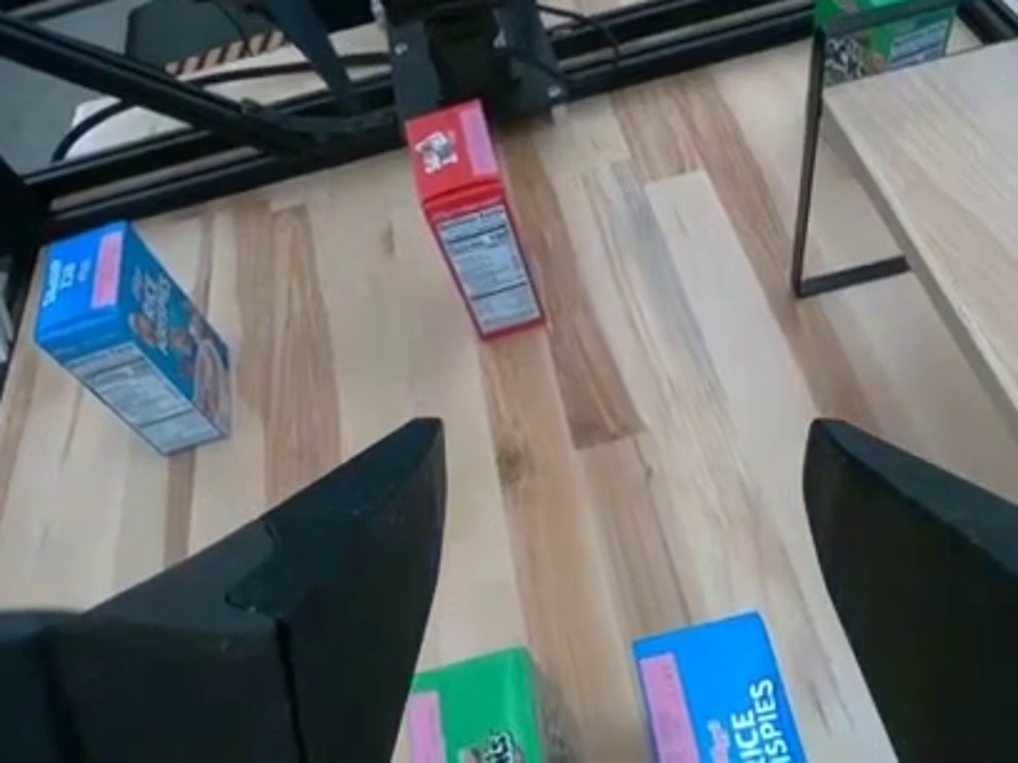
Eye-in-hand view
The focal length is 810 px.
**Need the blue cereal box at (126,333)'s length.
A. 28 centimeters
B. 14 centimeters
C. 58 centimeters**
B.

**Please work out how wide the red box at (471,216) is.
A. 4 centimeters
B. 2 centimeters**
A.

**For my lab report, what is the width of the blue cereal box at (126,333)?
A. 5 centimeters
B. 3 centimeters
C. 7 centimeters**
C.

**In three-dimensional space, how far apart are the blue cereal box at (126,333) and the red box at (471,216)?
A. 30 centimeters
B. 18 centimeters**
B.

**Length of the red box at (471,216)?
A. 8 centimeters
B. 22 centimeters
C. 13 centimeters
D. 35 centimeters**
C.

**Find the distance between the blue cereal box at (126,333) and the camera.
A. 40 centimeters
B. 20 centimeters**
A.

